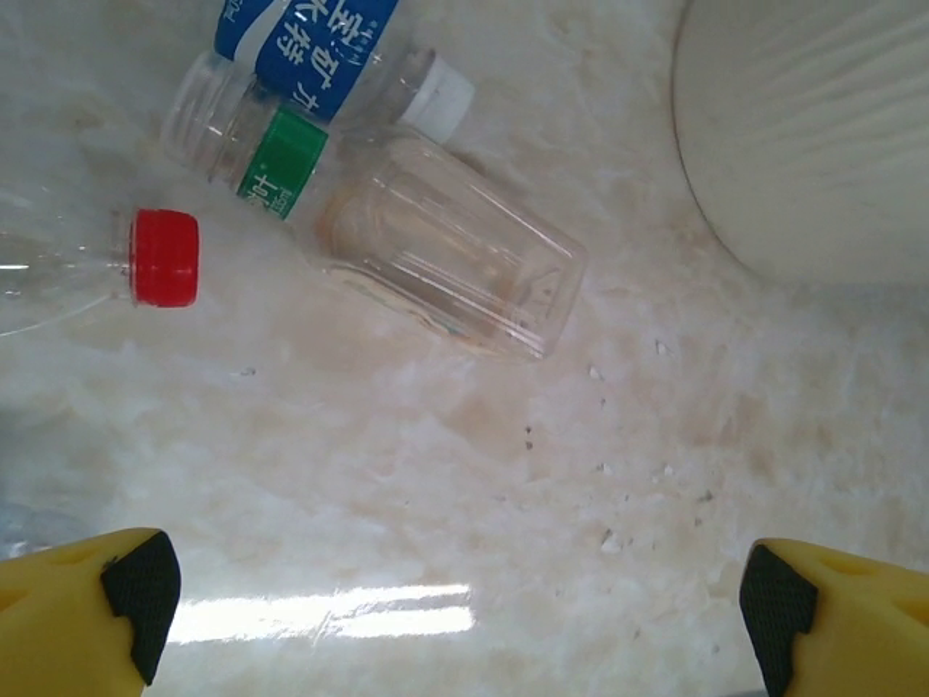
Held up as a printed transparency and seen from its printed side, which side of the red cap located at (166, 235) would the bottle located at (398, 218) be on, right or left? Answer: Right.
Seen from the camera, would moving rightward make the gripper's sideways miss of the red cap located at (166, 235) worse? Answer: Yes.
